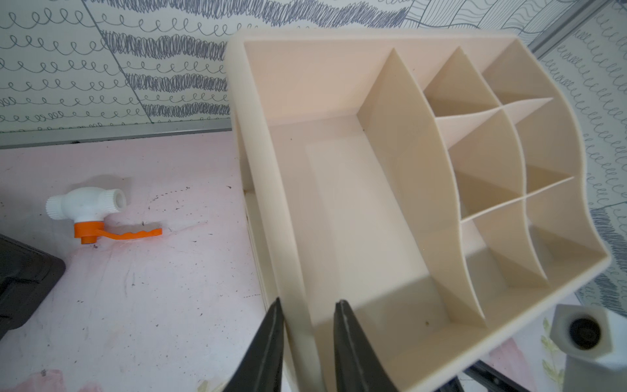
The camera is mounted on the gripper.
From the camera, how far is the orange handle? 10.8 inches.
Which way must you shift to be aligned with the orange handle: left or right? Left.
